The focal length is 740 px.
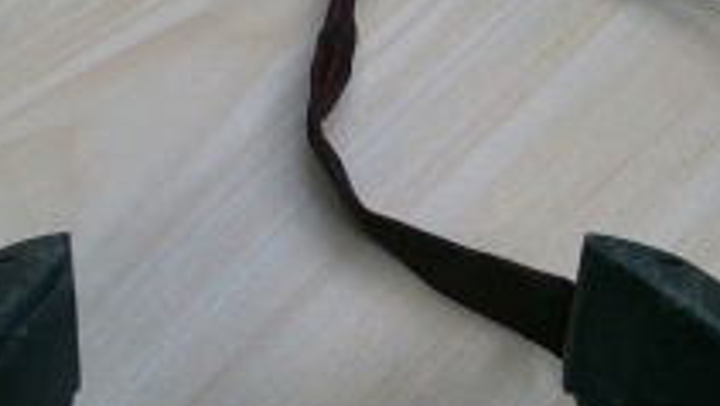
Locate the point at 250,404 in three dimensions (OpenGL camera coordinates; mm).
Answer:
(-20, -36, -129)

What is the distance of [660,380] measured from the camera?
86 mm

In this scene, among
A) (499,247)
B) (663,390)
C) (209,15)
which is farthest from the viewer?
(209,15)

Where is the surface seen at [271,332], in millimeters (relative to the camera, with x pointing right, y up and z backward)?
(-17, -24, -136)

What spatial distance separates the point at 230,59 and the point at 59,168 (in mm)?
46

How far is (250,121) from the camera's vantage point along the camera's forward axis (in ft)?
0.525

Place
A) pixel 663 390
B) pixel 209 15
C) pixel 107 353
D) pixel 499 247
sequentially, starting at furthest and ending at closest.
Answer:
pixel 209 15 > pixel 499 247 > pixel 107 353 > pixel 663 390

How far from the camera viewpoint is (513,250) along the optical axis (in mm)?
153

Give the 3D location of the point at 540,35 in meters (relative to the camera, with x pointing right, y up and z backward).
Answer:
(0.042, 0.039, -0.183)

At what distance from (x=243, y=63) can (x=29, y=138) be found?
0.050 meters

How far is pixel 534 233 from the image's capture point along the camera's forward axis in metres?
0.155

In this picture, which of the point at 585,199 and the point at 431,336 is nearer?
the point at 431,336

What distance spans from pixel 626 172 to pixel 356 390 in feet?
0.251

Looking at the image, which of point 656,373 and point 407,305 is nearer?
point 656,373

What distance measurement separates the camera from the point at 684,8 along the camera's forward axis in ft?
0.632

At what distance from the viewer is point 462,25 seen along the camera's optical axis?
18.2 cm

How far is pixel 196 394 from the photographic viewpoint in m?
0.129

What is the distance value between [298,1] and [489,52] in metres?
0.046

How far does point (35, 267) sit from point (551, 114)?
0.123m

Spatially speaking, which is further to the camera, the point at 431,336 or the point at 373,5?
the point at 373,5

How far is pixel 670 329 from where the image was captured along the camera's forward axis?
8.5cm

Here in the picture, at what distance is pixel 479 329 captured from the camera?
0.142 m

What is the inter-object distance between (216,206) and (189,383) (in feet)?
0.122
